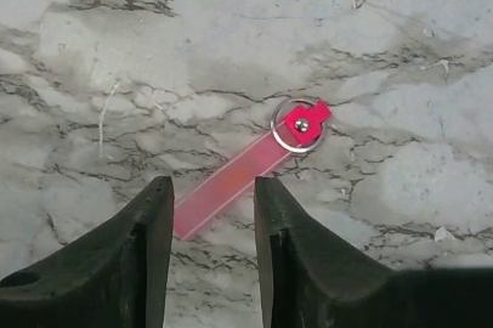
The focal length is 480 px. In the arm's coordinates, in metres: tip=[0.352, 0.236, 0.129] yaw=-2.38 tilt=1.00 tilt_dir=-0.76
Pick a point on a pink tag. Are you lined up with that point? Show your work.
Pink tag: at (264, 154)
Going straight down, the gripper lands at: (237, 184)
Gap right in the picture: about 0.015 m
Gap up in the picture: about 0.016 m
Picture right, in the arm's axes = (cos(yaw), sin(yaw)) = (cos(-2.38), sin(-2.38)) = (-0.724, -0.690)
Picture up, in the arm's axes = (-sin(yaw), cos(yaw)) = (0.690, -0.724)
Move = gap right * picture right + gap up * picture up = 0.015 * (-0.724, -0.690) + 0.016 * (0.690, -0.724) = (0.000, -0.022) m
New position = tip + move = (0.352, 0.236) + (0.000, -0.022) = (0.352, 0.214) m
Distance to move = sqrt(0.000^2 + (-0.022)^2) = 0.022 m
Lined up (within 0.02 m)? 0.022 >= 0.02, so no
